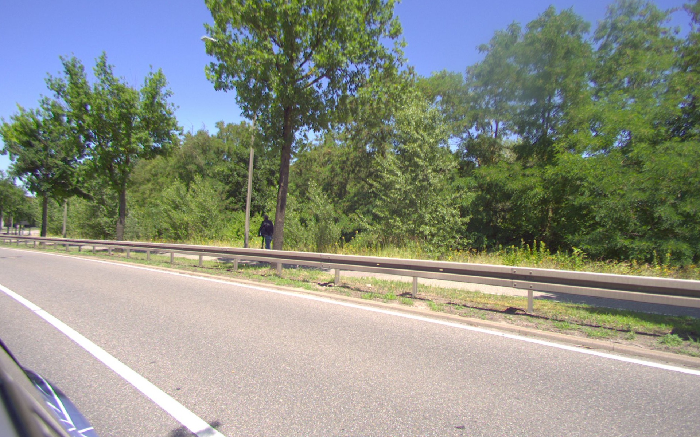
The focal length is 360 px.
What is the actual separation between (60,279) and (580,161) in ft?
56.5

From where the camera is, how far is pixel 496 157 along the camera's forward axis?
70.5ft

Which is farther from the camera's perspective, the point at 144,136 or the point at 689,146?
the point at 144,136

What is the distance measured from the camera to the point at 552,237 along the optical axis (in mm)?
19292

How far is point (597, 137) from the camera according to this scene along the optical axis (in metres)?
13.4

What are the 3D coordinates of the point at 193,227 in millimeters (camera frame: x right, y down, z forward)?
(-10825, 735, 25968)

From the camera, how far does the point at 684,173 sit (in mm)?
10621

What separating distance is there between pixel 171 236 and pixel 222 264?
18736 millimetres

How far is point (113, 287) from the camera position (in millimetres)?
8688

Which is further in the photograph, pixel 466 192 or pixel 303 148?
pixel 466 192

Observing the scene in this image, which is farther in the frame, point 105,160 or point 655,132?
point 105,160

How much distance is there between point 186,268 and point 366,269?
23.3 feet

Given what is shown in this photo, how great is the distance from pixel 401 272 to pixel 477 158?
15905mm

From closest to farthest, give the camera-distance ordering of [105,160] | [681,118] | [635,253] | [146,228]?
[635,253] → [681,118] → [105,160] → [146,228]

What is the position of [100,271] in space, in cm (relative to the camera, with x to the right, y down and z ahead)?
(-793, 171, 1181)

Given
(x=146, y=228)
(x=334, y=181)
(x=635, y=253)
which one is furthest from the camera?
(x=146, y=228)

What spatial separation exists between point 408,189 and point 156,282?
32.1 feet

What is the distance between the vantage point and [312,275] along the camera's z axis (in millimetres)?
9771

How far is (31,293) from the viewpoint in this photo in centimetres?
798

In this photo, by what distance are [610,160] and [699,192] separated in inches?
96.0

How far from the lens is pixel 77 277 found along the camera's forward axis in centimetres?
1037

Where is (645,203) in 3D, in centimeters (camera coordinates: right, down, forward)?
(1079, -49, 1302)

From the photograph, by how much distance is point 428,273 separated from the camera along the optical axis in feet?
20.4
